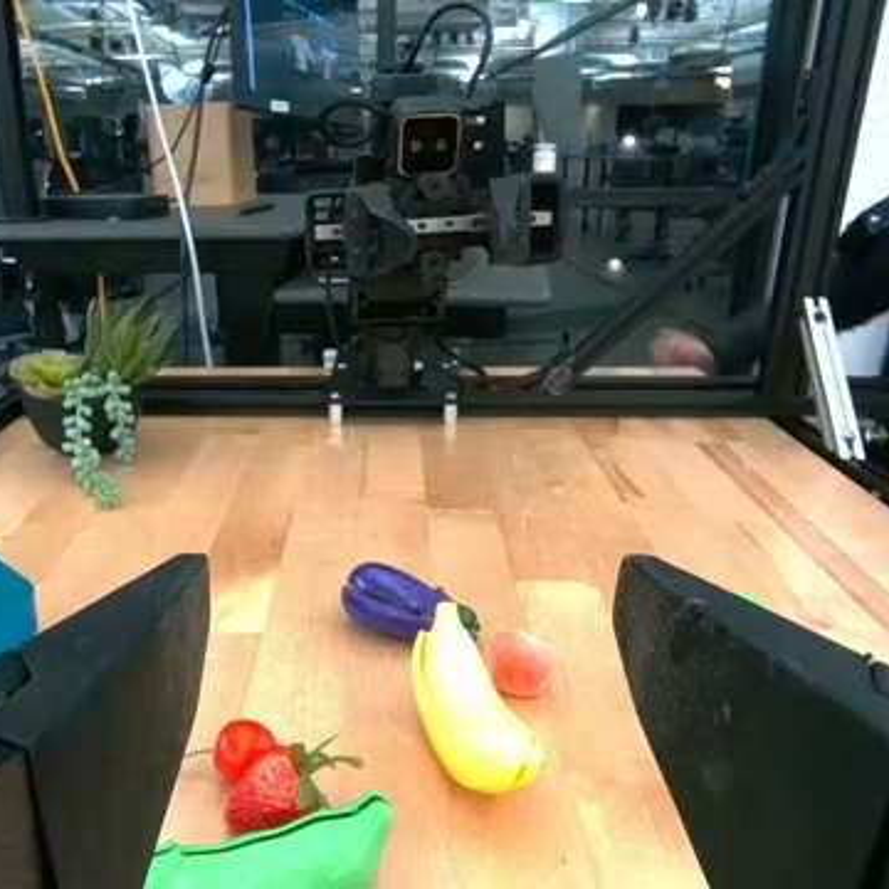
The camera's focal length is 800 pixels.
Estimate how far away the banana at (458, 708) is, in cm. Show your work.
Actual size: about 3.1 cm
Edge pixels: (426, 729), (493, 687)
Apparent size = sqrt((493 - 426)^2 + (729 - 687)^2) = 79 px
Distance = focal length * actual size / apparent size = 800 * 3.1 / 79 = 31.4 cm
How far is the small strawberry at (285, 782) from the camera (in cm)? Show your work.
Actual size: about 4.7 cm
Edge pixels: (226, 811), (342, 756)
Apparent size = sqrt((342 - 226)^2 + (811 - 756)^2) = 128 px
Distance = focal length * actual size / apparent size = 800 * 4.7 / 128 = 29.4 cm
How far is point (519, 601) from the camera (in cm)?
44.7
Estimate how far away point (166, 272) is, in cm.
104.5
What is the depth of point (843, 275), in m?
0.78
